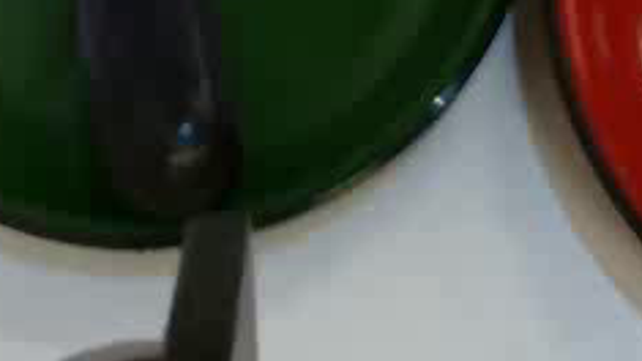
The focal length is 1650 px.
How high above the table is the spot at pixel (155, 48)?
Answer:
4.7cm
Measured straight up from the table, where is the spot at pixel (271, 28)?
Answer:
0.0cm
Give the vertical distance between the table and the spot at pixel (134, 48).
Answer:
4.6cm
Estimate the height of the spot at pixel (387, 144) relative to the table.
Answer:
2.5cm
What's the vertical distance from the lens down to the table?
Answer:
47.5cm
